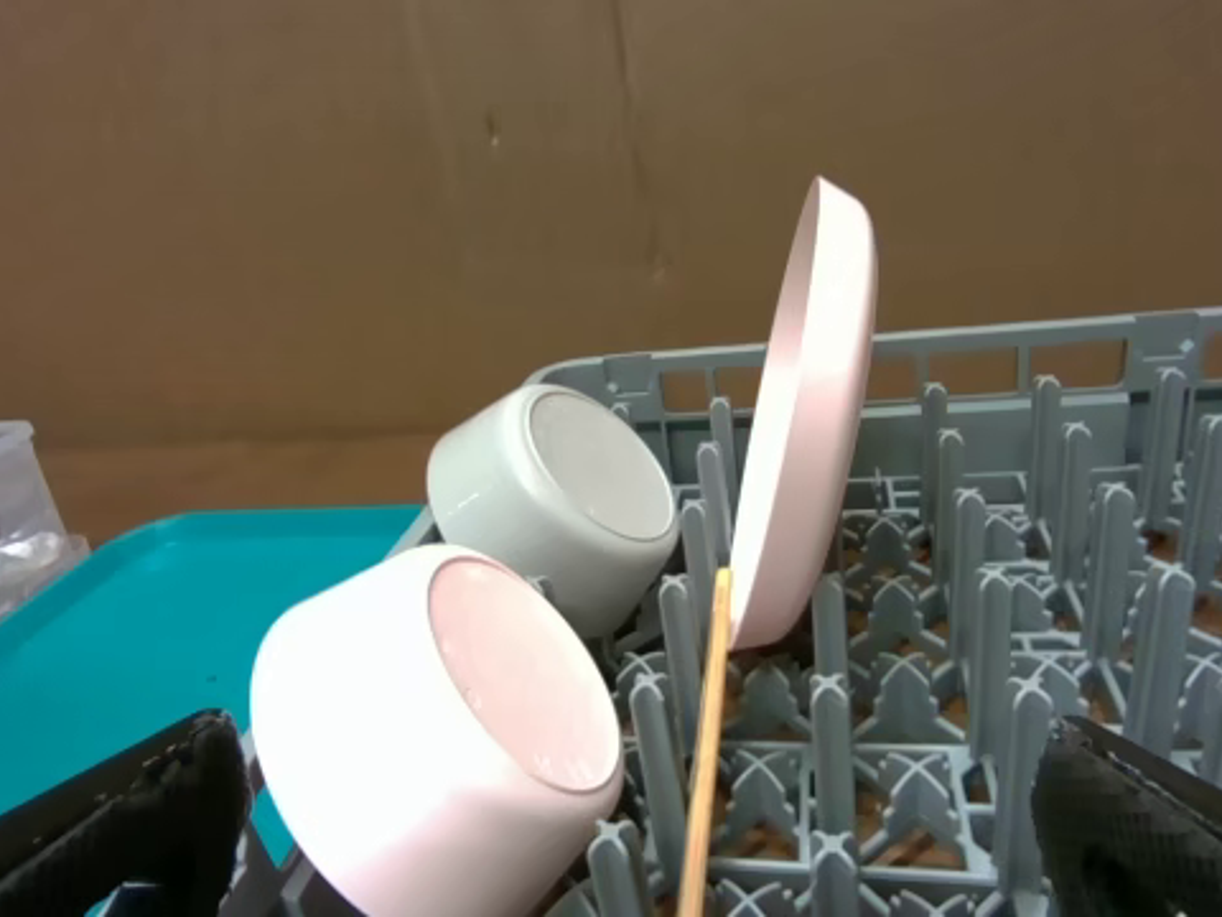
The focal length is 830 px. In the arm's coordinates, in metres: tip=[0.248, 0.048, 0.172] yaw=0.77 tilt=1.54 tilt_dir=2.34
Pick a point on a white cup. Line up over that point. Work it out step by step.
White cup: at (436, 734)
Spot straight below the gripper: below the image
Error right in the image ≈ -0.061 m
Error up in the image ≈ 0.083 m
Image right, in the arm's axes = (cos(yaw), sin(yaw)) = (cos(0.77), sin(0.77)) = (0.718, 0.696)
Image up, in the arm's axes = (-sin(yaw), cos(yaw)) = (-0.696, 0.718)
Move = error right × image right + error up × image up = -0.061 × (0.718, 0.696) + 0.083 × (-0.696, 0.718) = (-0.102, 0.017) m
Goal = tip + move = (0.248, 0.048) + (-0.102, 0.017) = (0.146, 0.065) m
Distance to move = √((-0.102)² + 0.017²) = 0.103 m
Lined up to begin with (within 0.02 m)? 0.103 ≥ 0.02, so no
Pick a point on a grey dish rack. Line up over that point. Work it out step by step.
Grey dish rack: at (1055, 538)
Spot straight below the gripper: below the image
Error right in the image ≈ 0.167 m
Error up in the image ≈ 0.245 m
Image right, in the arm's axes = (cos(yaw), sin(yaw)) = (cos(0.77), sin(0.77)) = (0.718, 0.696)
Image up, in the arm's axes = (-sin(yaw), cos(yaw)) = (-0.696, 0.718)
Move = error right × image right + error up × image up = 0.167 × (0.718, 0.696) + 0.245 × (-0.696, 0.718) = (-0.051, 0.292) m
Goal = tip + move = (0.248, 0.048) + (-0.051, 0.292) = (0.197, 0.340) m
Distance to move = √((-0.051)² + 0.292²) = 0.296 m
Lined up to begin with (within 0.02 m)? 0.296 ≥ 0.02, so no
